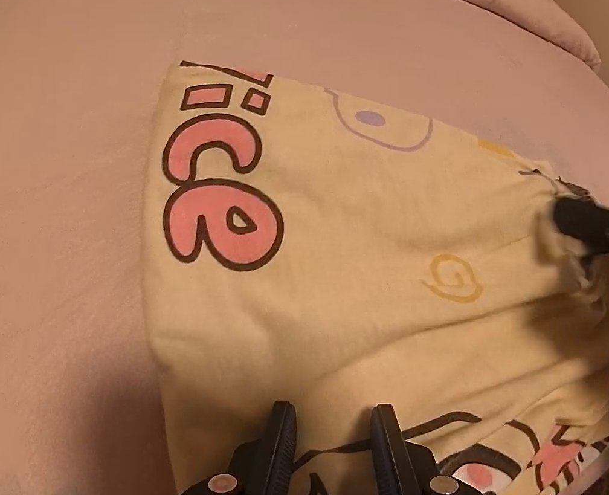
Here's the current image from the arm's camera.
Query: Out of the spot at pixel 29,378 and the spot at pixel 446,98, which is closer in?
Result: the spot at pixel 29,378
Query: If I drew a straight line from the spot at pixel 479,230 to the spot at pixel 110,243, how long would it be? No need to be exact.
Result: 16cm
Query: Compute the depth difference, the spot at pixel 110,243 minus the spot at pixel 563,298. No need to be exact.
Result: -4cm
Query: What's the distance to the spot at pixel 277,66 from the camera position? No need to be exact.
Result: 21cm
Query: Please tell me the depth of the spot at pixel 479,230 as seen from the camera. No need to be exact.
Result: 16cm
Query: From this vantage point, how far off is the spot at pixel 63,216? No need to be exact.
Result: 13cm
